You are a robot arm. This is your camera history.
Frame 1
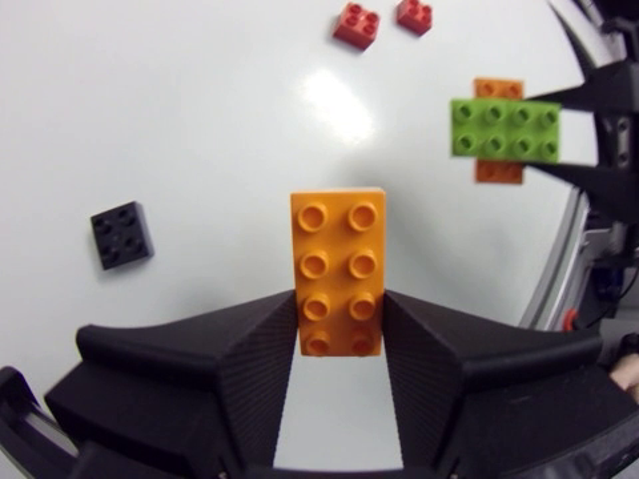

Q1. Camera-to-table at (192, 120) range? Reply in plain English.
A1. It's 17.3 centimeters away.

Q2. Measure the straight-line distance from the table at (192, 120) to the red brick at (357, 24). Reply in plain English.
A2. I get 14.8 centimeters.

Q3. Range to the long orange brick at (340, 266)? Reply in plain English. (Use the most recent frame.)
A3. Around 10.3 centimeters.

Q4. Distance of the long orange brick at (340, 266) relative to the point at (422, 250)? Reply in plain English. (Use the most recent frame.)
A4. Approximately 15.3 centimeters.

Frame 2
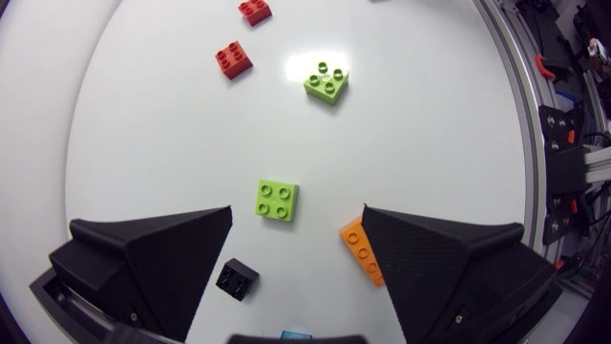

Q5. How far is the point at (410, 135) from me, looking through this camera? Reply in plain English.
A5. It's 18.4 centimeters away.

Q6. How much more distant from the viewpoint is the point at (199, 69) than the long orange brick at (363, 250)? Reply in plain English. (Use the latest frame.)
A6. About 8.2 centimeters.

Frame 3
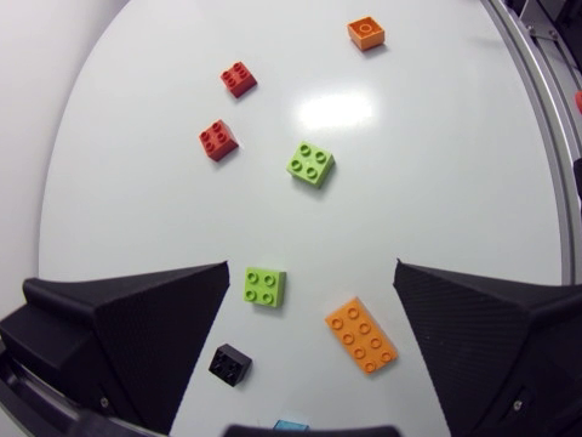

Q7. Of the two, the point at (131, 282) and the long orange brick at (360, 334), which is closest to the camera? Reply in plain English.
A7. The point at (131, 282) is closest.

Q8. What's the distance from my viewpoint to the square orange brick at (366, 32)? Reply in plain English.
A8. Estimated at 24.3 centimeters.

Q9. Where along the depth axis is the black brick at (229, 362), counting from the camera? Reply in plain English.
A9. About 23.5 centimeters.

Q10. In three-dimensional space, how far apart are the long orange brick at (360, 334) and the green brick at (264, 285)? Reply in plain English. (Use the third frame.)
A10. Around 9.1 centimeters, point to point.

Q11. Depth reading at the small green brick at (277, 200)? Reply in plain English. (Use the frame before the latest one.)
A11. Looks like 17.9 centimeters.

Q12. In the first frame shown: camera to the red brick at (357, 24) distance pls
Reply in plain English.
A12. Approximately 19.5 centimeters.

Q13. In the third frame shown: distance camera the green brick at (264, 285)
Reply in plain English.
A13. That's 23.4 centimeters.

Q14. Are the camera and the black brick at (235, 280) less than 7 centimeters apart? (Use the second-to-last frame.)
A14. No

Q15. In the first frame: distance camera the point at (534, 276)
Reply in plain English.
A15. Around 30.1 centimeters.

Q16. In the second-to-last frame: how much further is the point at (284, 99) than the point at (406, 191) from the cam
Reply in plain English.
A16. Something like 3.4 centimeters.

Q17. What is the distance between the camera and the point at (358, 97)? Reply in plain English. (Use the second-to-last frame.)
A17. 19.9 centimeters or so.

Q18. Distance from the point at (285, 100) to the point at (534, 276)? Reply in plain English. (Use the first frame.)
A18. Roughly 33.9 centimeters in a straight line.

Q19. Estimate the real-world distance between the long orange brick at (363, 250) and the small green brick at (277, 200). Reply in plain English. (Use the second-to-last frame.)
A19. 8.4 centimeters

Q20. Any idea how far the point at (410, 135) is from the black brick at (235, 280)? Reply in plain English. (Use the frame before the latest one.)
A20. roughly 21.6 centimeters

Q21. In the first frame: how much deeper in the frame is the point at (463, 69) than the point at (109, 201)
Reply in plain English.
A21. The point at (463, 69) sits 10.7 centimeters further back.

